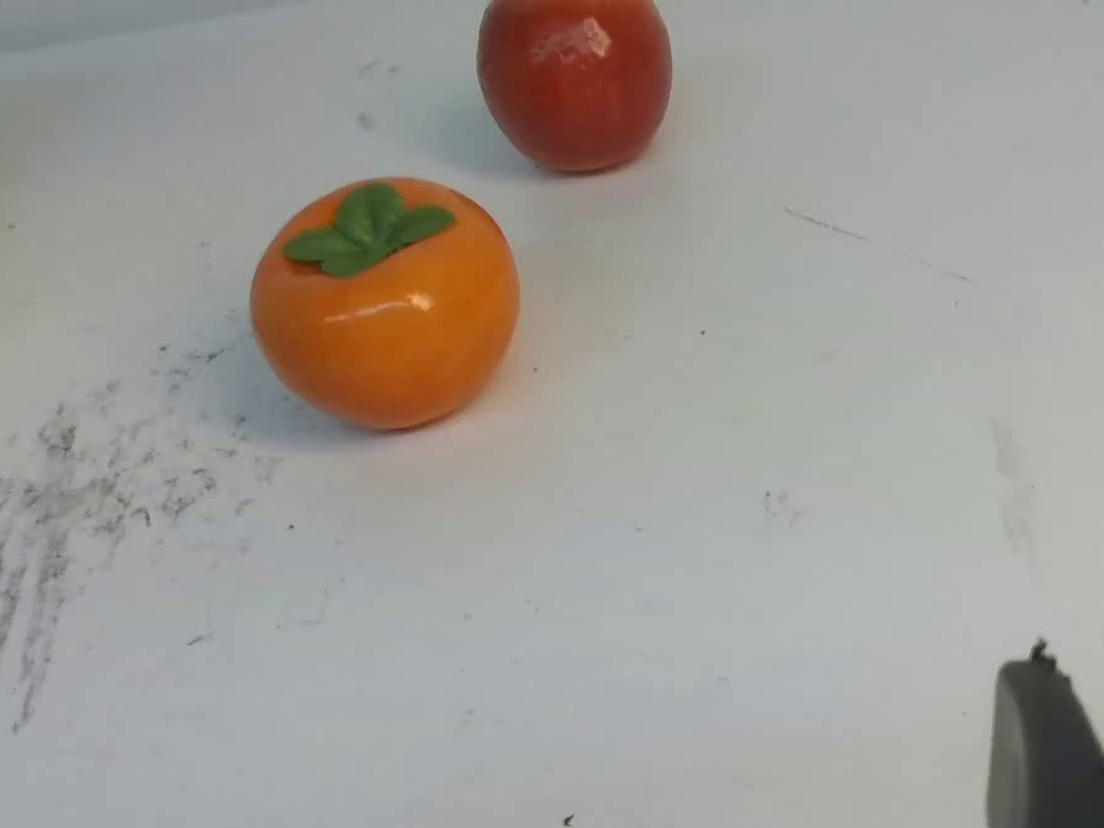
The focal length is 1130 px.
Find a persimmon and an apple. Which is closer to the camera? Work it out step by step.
Persimmon: pixel (386, 304), depth ≈ 33.5 cm
Apple: pixel (576, 80), depth ≈ 44.9 cm
Compare the depths: 33.5 < 44.9
Closer to the camera: persimmon
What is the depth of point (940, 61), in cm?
53.6
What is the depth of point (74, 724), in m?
0.303
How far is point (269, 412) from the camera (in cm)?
39.8
